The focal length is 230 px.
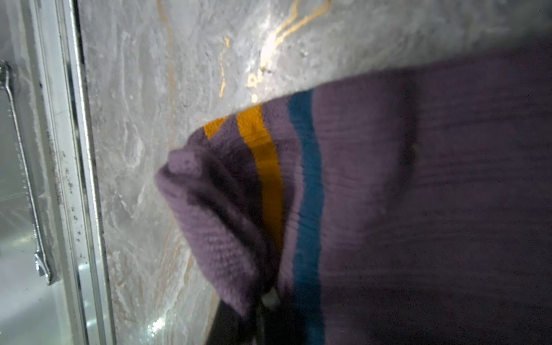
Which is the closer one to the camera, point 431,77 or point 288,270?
point 431,77

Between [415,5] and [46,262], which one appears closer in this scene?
[415,5]

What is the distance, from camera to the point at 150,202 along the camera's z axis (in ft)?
0.404

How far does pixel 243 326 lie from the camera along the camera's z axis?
0.256ft

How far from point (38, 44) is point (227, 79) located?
16.7cm

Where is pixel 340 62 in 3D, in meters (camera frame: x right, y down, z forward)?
(0.020, -0.033, 0.074)

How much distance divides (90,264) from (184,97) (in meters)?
0.156

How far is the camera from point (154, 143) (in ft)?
0.374

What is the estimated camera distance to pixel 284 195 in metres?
0.089

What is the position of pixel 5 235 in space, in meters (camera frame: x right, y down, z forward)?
(-0.315, 0.069, 0.233)

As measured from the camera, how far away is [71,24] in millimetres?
123

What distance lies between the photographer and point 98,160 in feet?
0.452

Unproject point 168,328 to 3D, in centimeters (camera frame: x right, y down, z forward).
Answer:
(-6.6, 8.9, 13.8)

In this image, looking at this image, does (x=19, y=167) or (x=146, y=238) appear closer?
(x=146, y=238)

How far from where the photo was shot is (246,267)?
0.275 ft

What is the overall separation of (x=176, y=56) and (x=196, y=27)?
15 mm

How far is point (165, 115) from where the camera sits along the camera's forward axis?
10.7cm

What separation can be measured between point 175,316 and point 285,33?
14.8 centimetres

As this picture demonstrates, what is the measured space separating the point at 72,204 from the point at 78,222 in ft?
0.045

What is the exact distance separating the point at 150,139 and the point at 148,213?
0.041m

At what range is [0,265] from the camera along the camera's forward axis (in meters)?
0.261

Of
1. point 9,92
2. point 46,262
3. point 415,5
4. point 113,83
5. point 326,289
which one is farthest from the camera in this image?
point 46,262

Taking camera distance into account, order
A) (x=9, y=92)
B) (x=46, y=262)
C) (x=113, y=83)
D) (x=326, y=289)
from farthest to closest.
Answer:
(x=46, y=262) > (x=9, y=92) > (x=113, y=83) > (x=326, y=289)
